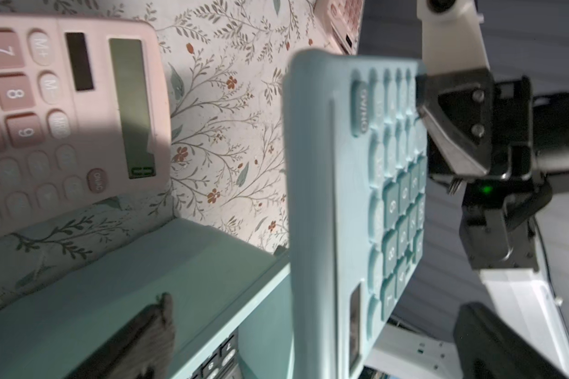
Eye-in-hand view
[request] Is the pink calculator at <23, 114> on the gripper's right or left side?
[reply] left
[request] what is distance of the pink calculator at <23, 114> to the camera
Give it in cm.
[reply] 17.5
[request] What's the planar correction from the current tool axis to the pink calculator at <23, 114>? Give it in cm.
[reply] 16.3 to the left and 2.4 up
